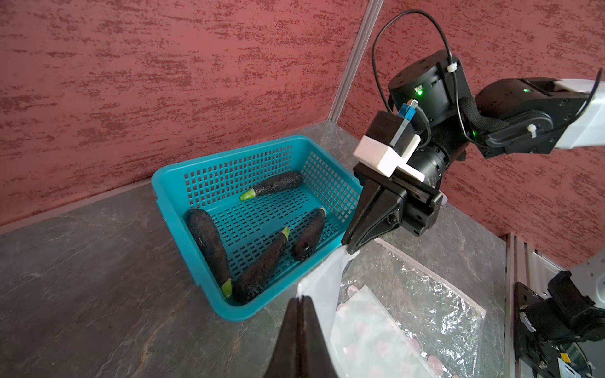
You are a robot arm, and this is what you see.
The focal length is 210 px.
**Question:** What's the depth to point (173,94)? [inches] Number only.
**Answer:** 16

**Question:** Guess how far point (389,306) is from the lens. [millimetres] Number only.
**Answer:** 404

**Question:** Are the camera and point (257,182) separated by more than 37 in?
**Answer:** No.

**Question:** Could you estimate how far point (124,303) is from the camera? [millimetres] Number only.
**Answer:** 300

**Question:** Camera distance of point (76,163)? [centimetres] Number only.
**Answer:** 36

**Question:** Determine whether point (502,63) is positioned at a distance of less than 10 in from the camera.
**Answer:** No.

